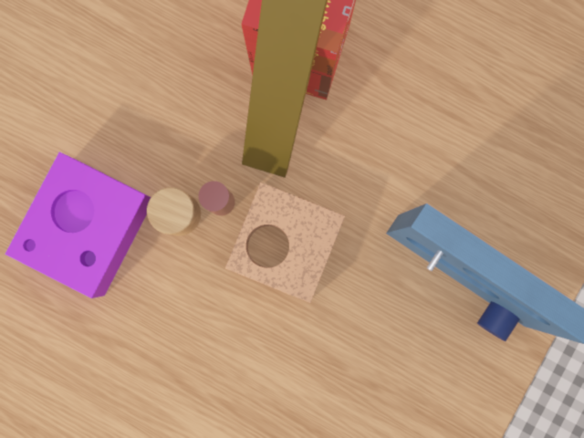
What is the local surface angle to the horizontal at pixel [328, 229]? 0 deg
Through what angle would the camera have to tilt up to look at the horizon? 86 deg
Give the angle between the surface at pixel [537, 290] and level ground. 0 deg
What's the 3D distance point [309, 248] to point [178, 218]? 5 in
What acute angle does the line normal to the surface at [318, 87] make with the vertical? 90 deg
